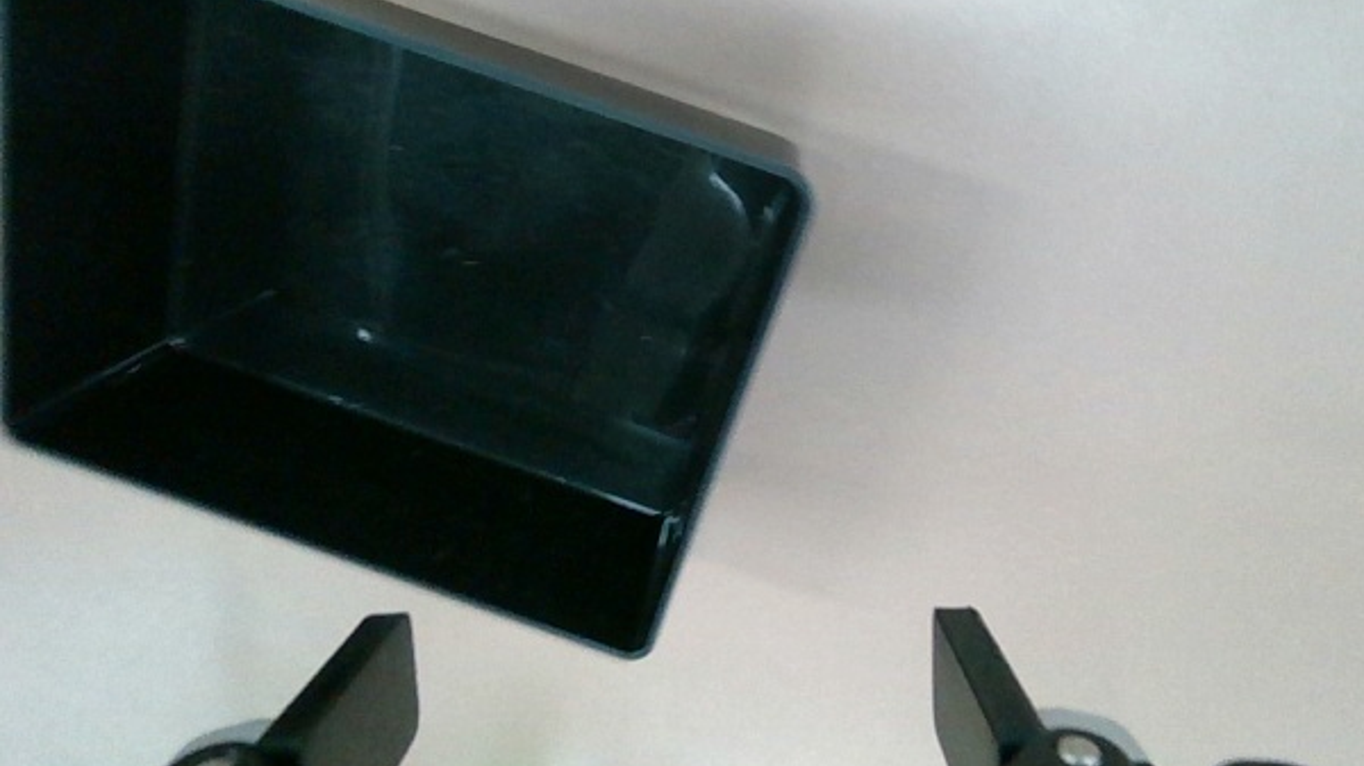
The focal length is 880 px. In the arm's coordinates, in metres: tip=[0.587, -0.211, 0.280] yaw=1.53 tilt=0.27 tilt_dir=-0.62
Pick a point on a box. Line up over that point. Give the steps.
Box: pixel (94, 189)
Spot straight below the gripper: (790, 234)
Gap right in the image ≈ -0.324 m
Gap up in the image ≈ 0.029 m
Image right, in the arm's axes = (cos(yaw), sin(yaw)) = (cos(1.53), sin(1.53)) = (0.041, 0.999)
Image up, in the arm's axes = (-sin(yaw), cos(yaw)) = (-0.999, 0.041)
Move = gap right × image right + gap up × image up = -0.324 × (0.041, 0.999) + 0.029 × (-0.999, 0.041) = (-0.042, -0.322) m
New position = tip + move = (0.587, -0.211) + (-0.042, -0.322) = (0.545, -0.533) m
Length of the move = √((-0.042)² + (-0.322)²) = 0.325 m
Already lined up (within 0.02 m)? 0.325 ≥ 0.02, so no
